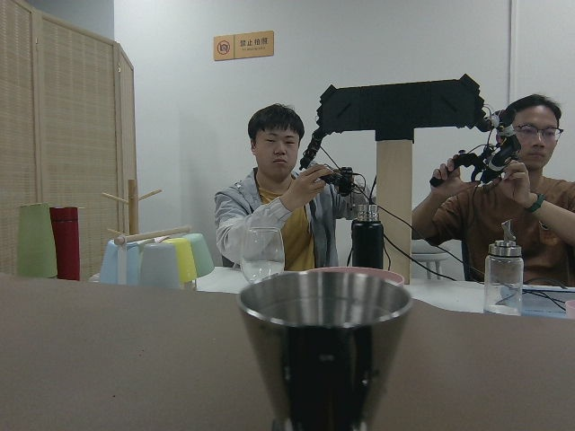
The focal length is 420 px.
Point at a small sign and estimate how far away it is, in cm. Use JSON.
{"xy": [243, 45], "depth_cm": 259.1}
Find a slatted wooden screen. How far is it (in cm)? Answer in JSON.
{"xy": [59, 144], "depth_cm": 165.7}
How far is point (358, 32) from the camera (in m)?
2.409
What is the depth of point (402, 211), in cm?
113.8
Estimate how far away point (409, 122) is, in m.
1.118
